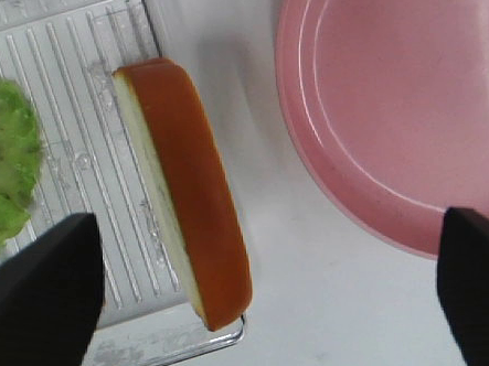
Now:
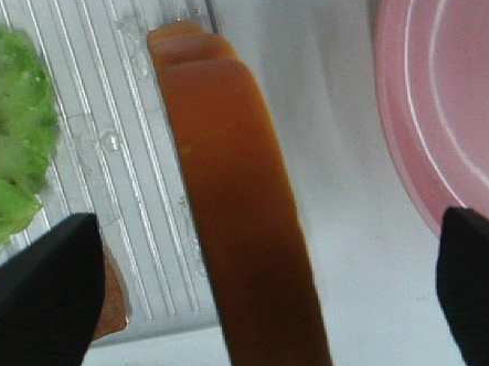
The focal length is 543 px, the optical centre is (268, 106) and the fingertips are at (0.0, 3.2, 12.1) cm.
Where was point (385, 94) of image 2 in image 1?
[286, 102]
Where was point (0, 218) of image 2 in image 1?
out of view
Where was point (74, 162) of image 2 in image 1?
[55, 180]
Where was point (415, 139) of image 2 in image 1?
[313, 136]
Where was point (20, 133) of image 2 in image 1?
[12, 158]
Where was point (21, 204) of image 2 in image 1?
[14, 215]
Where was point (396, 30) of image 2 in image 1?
[291, 53]
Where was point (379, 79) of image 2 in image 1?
[281, 92]
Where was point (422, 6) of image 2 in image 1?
[308, 37]
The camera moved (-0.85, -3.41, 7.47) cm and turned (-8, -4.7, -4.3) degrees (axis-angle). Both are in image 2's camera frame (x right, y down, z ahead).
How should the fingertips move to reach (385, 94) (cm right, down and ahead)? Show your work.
Same point in image 1: (286, 102)
Lens distortion: small
Corrected for the turn = (286, 102) rotated by (8, 4.7, 4.3) degrees = (334, 28)
Shift in y = 28 - 94 = -66 px
Pixels from centre = 28 - 106 = -78 px
Depth = (focal length * move down - pixels from centre * move ahead) / shift = (543 * (-3.41) - (-78) * 7.47) / (-66) = (-1851.63 - (-582.66)) / (-66) = -1268.97 / (-66) = 19.2 cm
Right of the camera = (x - centre x) * depth / focal length = (385 - 268) * 19.2 / 543 = 4.1 cm
Down from the camera = (y - centre y) * depth / focal length = (94 - 106) * 19.2 / 543 = -0.4 cm
From the fingertips = (right, down, depth) - fingertips = (4.1, -0.4, 19.2) - (0.0, 3.2, 12.1) = (4.1, -3.6, 7.1) cm
Between the fingers? no
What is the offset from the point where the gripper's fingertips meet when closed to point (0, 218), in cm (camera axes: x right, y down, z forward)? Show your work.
Same point in image 1: out of view, so can't triangulate
Depth by eye ≈ 21.8 cm
Right of the camera ≈ -10.6 cm
Down from the camera ≈ 4.5 cm
From the fingertips = (right, down, depth) - fingertips = (-10.6, 4.5, 21.8) - (0.0, 3.2, 12.1) = (-10.6, 1.3, 9.7) cm
Between the fingers? no
